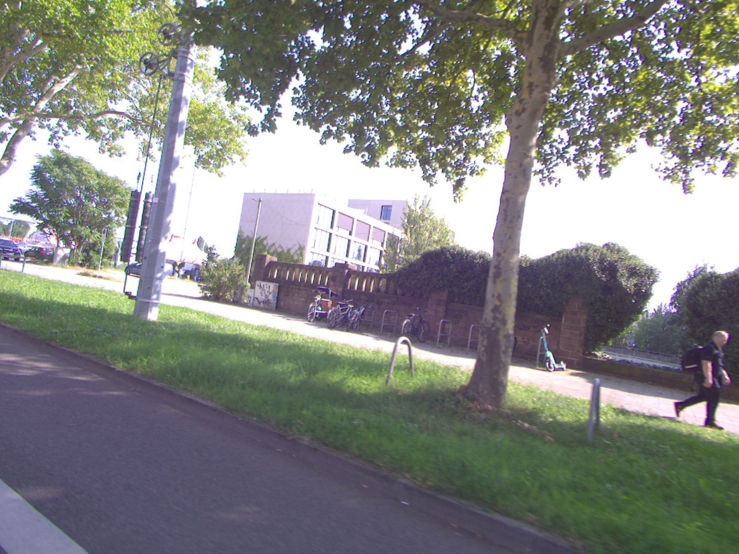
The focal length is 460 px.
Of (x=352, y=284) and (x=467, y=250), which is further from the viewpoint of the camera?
(x=352, y=284)

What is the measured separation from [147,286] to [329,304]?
7933 millimetres

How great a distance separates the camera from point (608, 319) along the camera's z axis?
13.9 metres

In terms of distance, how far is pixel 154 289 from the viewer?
10.9m

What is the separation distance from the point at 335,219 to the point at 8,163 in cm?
4888

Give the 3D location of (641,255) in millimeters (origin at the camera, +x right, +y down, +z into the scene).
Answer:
(8769, -685, 14302)

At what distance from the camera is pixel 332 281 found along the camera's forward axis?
1923 cm

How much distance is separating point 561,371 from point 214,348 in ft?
30.4

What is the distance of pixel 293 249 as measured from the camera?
211 feet

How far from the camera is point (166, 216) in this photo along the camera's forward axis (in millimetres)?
11000

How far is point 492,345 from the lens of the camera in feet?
19.9

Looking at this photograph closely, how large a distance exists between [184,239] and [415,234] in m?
43.6

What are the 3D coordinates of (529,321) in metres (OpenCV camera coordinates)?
(5.25, 1.40, 14.64)

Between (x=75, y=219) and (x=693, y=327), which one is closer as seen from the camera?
(x=693, y=327)

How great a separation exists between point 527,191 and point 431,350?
7695mm

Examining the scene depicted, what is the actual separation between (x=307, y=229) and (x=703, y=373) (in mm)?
58366

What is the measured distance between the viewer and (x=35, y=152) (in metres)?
38.2

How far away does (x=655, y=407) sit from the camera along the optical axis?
334 inches

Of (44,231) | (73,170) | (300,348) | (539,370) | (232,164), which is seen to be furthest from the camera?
(44,231)

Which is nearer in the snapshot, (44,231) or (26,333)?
(26,333)

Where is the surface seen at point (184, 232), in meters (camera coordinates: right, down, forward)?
(-25.44, -5.81, 64.48)

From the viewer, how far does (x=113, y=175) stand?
137ft

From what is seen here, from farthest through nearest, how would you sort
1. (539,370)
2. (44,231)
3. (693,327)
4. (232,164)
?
(44,231) → (232,164) → (693,327) → (539,370)
